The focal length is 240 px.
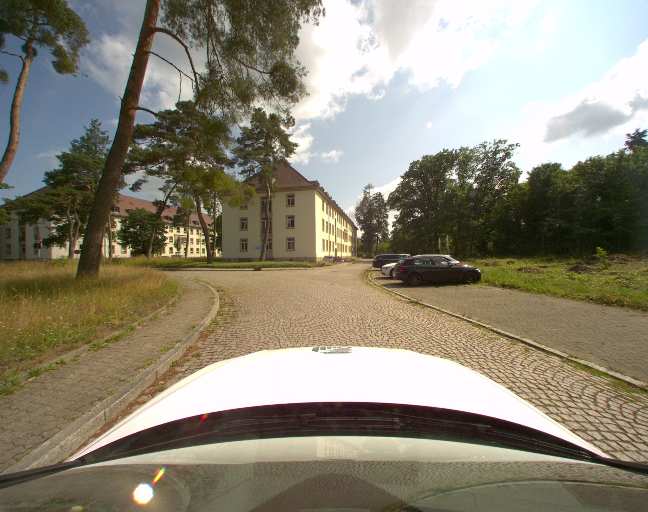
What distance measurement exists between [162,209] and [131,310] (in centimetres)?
3332

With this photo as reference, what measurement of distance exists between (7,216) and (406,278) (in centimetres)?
3662

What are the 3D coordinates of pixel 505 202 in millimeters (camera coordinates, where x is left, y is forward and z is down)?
(-36873, 50479, -10683)

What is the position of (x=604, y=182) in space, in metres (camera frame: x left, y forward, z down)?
(-39.22, 34.44, -10.11)

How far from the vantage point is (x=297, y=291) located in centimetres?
1001

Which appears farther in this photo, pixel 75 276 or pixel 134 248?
pixel 134 248

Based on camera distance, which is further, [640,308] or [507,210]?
[507,210]

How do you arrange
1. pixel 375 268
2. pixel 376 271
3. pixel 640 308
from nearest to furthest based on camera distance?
pixel 640 308
pixel 376 271
pixel 375 268

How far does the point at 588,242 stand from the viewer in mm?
39722

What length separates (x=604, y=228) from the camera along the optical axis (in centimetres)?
3969

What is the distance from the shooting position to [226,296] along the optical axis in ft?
30.9

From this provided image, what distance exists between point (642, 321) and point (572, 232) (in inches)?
2076

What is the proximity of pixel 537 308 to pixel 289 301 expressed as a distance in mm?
7230

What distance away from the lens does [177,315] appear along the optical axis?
602 centimetres

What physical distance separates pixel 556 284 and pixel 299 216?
33056 millimetres

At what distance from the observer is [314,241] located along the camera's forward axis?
3822 centimetres

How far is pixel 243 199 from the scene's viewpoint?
11.9 meters

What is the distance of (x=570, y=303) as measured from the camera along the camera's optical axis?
7.11m

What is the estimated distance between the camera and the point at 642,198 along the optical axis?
33.3m

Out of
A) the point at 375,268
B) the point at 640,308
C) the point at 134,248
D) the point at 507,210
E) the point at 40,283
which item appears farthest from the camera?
the point at 134,248

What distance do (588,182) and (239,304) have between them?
5122 cm

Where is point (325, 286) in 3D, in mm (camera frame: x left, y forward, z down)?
(155, 11445, 1483)

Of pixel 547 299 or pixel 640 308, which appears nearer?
pixel 640 308
